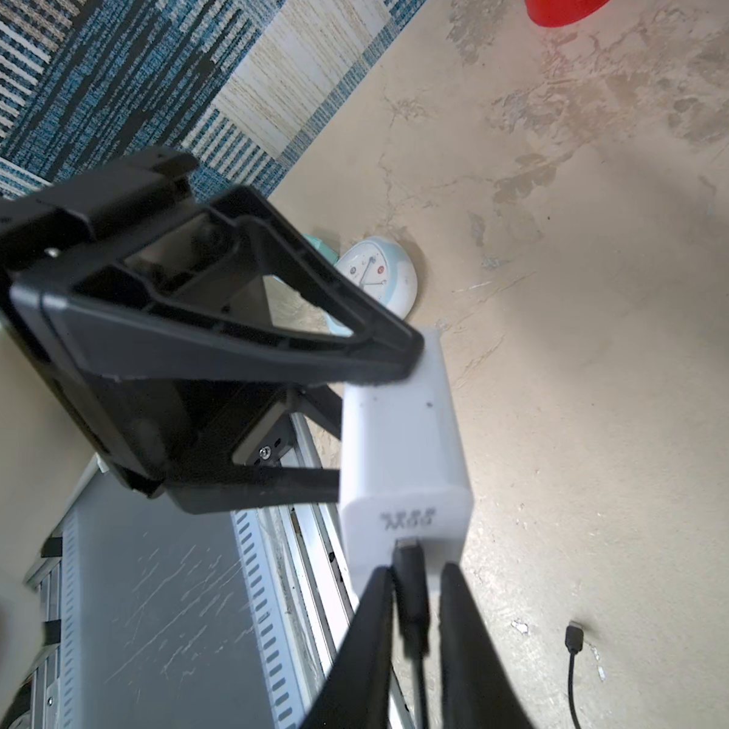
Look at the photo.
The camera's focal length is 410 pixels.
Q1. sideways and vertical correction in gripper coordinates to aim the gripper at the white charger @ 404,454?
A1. left: 4 mm and up: 28 mm

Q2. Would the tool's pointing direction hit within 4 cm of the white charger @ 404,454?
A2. yes

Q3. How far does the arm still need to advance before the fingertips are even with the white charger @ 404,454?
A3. about 13 mm

